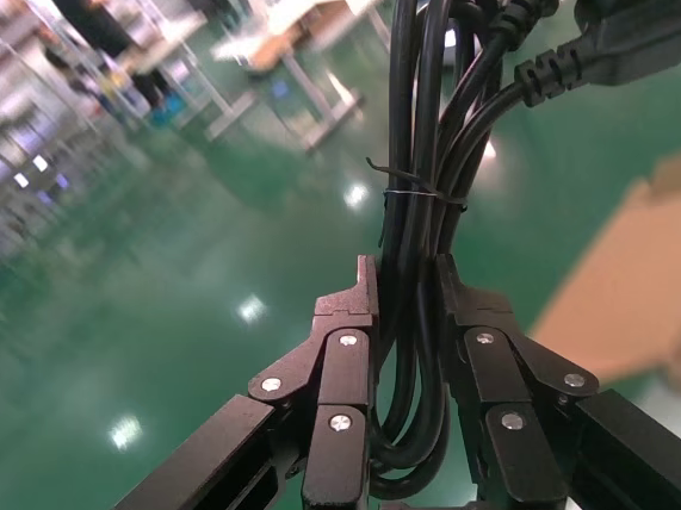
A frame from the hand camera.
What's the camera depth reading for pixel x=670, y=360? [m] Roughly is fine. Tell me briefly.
Maybe 0.41 m.

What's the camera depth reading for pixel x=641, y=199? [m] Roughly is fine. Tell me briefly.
Maybe 0.61 m.

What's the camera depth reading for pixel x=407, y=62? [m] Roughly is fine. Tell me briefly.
Maybe 0.15 m.

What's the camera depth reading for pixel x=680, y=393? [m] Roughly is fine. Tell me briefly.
Maybe 0.41 m.

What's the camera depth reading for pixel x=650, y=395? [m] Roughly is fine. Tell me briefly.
Maybe 0.43 m.

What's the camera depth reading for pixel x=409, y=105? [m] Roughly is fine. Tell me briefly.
Maybe 0.15 m.

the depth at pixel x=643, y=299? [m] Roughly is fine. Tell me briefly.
The depth is 0.49 m.

